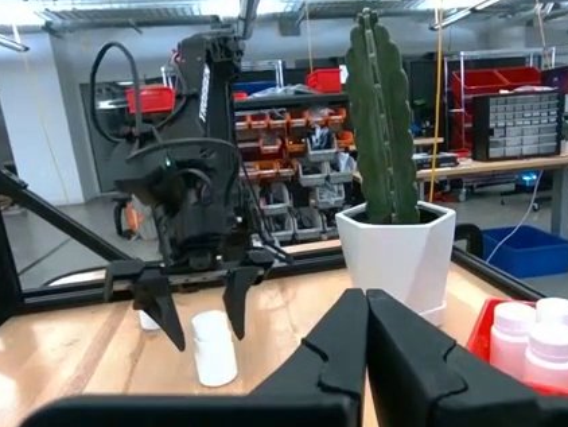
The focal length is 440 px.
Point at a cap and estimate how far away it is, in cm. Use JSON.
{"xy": [557, 310], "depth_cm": 39.0}
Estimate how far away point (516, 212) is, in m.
3.78
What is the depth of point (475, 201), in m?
4.35
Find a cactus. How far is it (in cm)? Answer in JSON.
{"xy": [376, 82], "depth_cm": 46.8}
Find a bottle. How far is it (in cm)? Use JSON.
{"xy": [513, 314], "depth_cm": 39.1}
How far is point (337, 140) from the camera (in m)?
2.35
